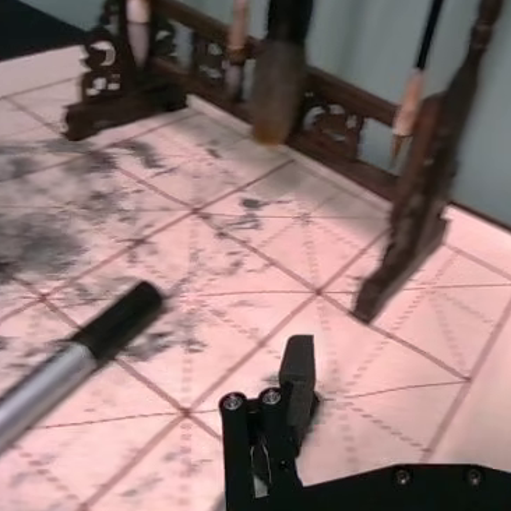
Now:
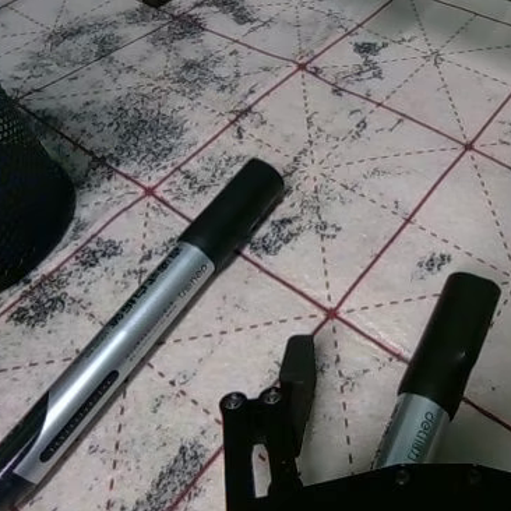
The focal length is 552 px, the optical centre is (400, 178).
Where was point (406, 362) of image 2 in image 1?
hidden
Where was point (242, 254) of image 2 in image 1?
[116, 359]
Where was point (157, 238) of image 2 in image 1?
[42, 338]
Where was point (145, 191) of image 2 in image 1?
[39, 298]
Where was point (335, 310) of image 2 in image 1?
[190, 410]
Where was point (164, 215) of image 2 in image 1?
[52, 319]
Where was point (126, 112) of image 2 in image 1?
[32, 228]
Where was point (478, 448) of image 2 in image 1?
out of view
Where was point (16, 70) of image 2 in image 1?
out of view
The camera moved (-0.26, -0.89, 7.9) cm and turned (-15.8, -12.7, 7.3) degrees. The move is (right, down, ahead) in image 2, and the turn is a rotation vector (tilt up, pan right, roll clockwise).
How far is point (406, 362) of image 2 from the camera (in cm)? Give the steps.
Match in image 1: hidden, so can't triangulate
Estimated depth: about 18.6 cm
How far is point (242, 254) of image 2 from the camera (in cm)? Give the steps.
Match in image 1: (116, 359)
Lens distortion: small
With the camera's turn undone = (116, 359) rotated by (15.8, 12.7, -7.3) degrees = (280, 216)
Disparity in x = 280 - 242 = 38 px
Pixels from centre = 280 - 400 = -120 px
Depth = (focal length * move right - pixels from centre * move ahead) / disparity = (552 * (-0.26) - (-120) * 7.9) / 38 = (-143.52 - (-948)) / 38 = 804.48 / 38 = 21.2 cm
